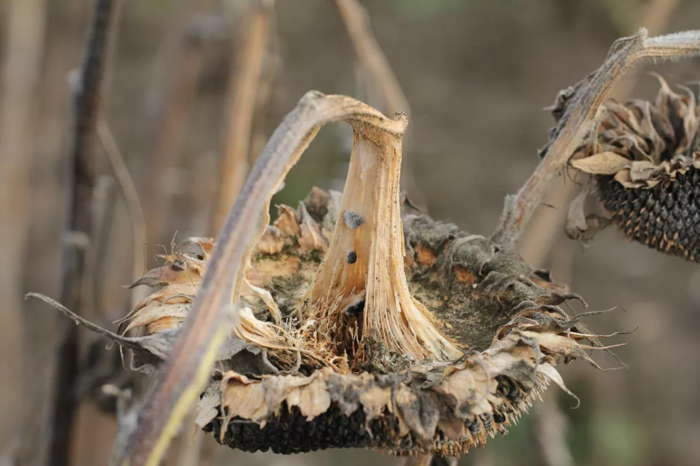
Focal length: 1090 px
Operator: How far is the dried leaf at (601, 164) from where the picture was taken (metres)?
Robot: 0.469 metres
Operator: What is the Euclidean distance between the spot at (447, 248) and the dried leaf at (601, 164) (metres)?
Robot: 0.076 metres
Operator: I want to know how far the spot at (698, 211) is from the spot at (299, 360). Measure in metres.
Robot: 0.184 metres
